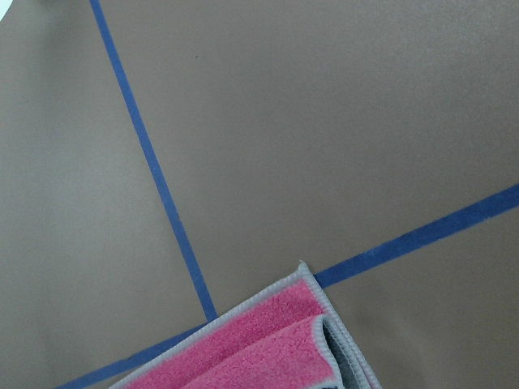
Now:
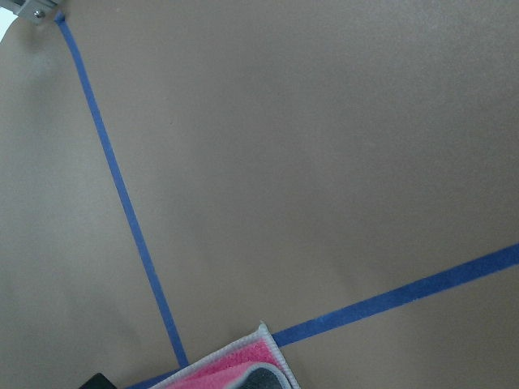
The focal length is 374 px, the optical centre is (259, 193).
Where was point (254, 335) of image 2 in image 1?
[293, 276]
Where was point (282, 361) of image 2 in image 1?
[326, 303]
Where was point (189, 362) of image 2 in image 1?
[218, 314]
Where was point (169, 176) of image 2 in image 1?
[196, 113]
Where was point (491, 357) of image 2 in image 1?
out of view
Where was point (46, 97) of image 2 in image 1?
[63, 48]
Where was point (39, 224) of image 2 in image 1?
[53, 182]
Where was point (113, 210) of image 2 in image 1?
[134, 157]
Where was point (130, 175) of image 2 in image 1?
[152, 118]
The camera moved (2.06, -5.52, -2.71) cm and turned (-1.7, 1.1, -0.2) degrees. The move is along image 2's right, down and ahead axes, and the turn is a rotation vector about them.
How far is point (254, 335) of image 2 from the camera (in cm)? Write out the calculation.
In image 1: (293, 276)
Lens distortion: small
Corrected for the turn = (293, 276) rotated by (1.7, -1.1, 0.2) degrees = (285, 264)
Shift in y = 264 - 335 = -71 px
Pixels from centre = 264 - 193 = 71 px
Depth = (focal length × move down - pixels from centre × move ahead) / shift = (374 × (-5.52) - 71 × (-2.71)) / (-71) = (-2064.48 - (-192.41)) / (-71) = -1872.07 / (-71) = 26.4 cm
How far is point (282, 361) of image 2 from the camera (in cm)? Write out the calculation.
In image 1: (326, 303)
Lens distortion: small
Corrected for the turn = (326, 303) rotated by (1.7, -1.1, 0.2) degrees = (318, 291)
Shift in y = 291 - 361 = -70 px
Pixels from centre = 291 - 193 = 98 px
Depth = (focal length × move down - pixels from centre × move ahead) / shift = (374 × (-5.52) - 98 × (-2.71)) / (-70) = (-2064.48 - (-265.58)) / (-70) = -1798.9 / (-70) = 25.7 cm
